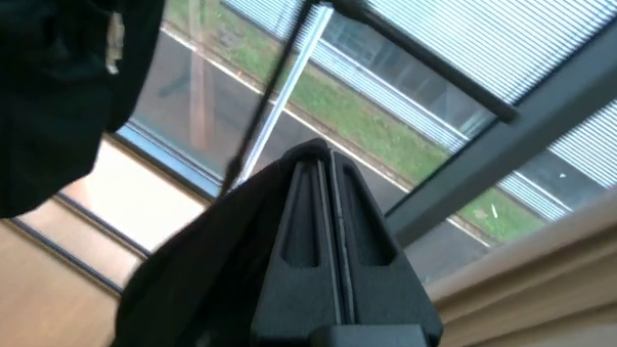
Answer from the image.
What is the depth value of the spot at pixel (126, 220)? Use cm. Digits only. 109.5
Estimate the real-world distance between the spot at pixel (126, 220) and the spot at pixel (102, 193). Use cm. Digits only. 12.8
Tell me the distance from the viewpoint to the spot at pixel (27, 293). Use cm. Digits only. 92.0
